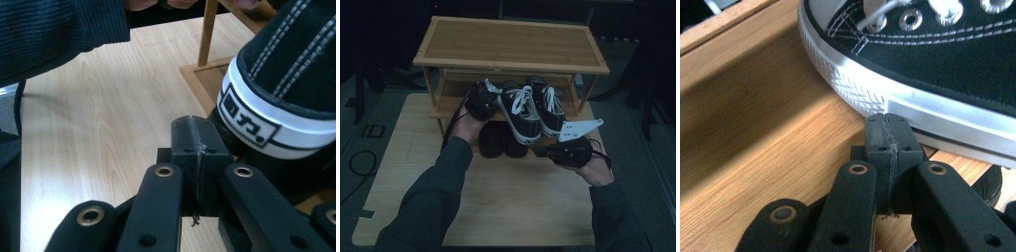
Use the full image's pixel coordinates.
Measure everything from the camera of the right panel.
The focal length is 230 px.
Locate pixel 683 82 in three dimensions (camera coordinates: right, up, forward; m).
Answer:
(-0.126, 0.033, 0.181)

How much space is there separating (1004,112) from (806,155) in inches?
3.88

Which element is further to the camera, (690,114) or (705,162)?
(690,114)

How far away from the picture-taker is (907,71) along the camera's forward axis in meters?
0.11

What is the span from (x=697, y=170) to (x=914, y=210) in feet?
0.41

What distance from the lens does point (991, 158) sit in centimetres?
10.8

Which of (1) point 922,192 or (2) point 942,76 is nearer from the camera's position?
(1) point 922,192

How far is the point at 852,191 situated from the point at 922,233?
2.8 centimetres

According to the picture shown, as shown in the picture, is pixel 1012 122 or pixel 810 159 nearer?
pixel 1012 122

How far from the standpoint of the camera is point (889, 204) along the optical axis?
0.08 m

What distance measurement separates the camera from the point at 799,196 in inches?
4.51

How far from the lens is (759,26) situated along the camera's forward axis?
20.3 centimetres

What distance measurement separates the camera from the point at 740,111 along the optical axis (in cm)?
15.4

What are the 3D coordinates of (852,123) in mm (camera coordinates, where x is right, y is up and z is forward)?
(3, 2, 132)

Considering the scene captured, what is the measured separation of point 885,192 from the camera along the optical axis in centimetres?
8.2

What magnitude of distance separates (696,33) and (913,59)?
19.6 centimetres

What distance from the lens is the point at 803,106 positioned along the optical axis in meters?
0.15
